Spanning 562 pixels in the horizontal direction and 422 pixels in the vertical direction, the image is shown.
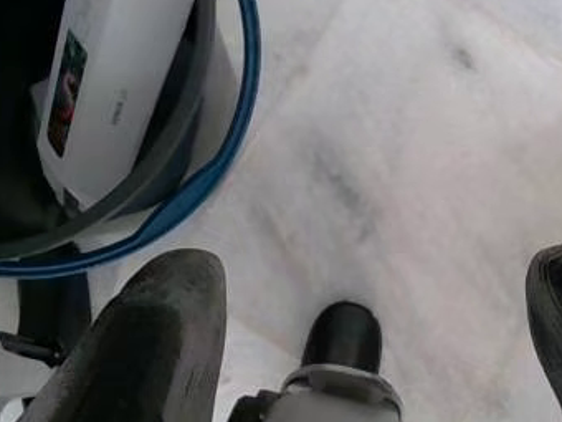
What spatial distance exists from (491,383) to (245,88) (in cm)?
35.6

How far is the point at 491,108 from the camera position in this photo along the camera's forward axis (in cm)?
63.5

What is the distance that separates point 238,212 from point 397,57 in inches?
8.42

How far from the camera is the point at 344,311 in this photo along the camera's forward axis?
0.623 m

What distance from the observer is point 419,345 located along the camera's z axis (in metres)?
0.625

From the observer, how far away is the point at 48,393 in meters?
0.066

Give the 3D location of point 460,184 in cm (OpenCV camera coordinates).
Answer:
(16.9, -2.4, 63.2)

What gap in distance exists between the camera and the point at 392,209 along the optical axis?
25.08 inches

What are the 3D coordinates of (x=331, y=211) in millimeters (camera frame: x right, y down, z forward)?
(48, 1, 644)

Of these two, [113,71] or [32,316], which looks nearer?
[113,71]

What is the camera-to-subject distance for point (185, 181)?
49.4 cm

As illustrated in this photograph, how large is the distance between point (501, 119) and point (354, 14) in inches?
6.84

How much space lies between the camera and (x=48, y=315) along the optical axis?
0.636 metres

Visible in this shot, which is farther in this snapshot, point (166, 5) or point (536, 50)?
point (536, 50)

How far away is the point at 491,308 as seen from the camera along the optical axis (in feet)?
2.034

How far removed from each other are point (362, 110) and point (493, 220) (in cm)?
16.1

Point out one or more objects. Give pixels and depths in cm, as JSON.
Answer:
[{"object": "white carton", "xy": [114, 53], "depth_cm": 50.8}]
